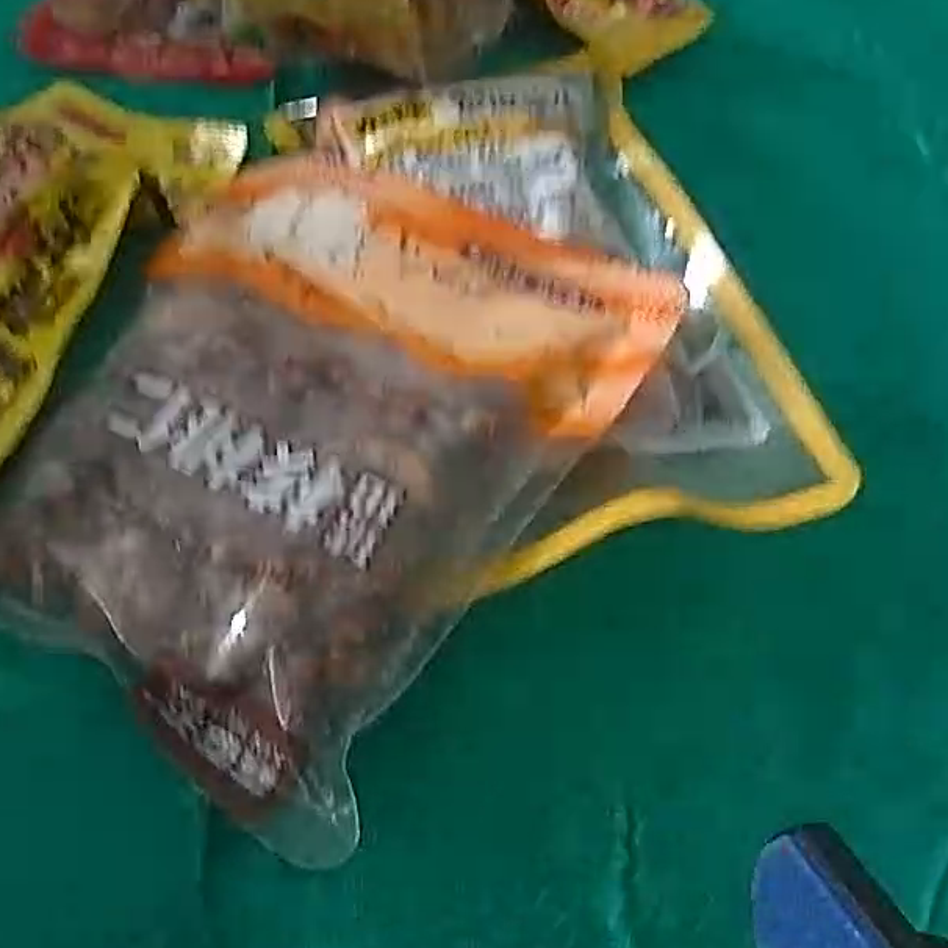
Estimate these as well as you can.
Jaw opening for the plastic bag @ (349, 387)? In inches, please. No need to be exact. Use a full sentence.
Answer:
The physical width of the plastic bag @ (349, 387) comes out to 3 in.
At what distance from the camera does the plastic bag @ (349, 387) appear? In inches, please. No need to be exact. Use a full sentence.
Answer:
In camera coordinates, the plastic bag @ (349, 387) has a depth of 7 in.
